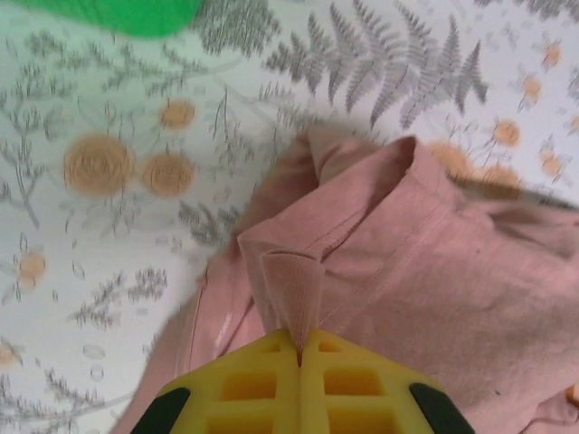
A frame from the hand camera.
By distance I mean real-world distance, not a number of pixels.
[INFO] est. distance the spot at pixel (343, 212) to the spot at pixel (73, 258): 15.2 cm
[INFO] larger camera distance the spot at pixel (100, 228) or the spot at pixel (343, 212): the spot at pixel (100, 228)
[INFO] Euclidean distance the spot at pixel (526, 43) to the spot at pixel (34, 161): 34.2 cm
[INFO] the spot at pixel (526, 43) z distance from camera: 25.9 cm
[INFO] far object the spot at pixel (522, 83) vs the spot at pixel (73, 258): the spot at pixel (522, 83)
